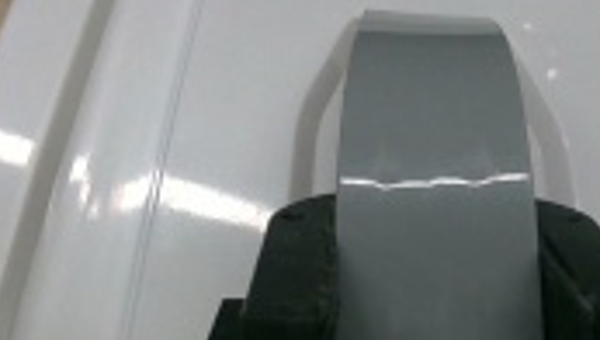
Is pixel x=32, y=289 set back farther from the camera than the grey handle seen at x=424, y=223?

Yes

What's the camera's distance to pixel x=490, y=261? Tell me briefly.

Relative to the camera, pixel x=490, y=261 sits at a depth of 9.3 cm.

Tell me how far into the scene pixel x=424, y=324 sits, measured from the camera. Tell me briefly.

The estimated depth of pixel x=424, y=324 from the camera is 9.1 cm.

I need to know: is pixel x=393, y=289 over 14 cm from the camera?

No

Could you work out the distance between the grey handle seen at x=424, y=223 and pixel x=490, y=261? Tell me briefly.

Pixel x=490, y=261 lies at a distance from the grey handle seen at x=424, y=223 of about 1.0 cm.

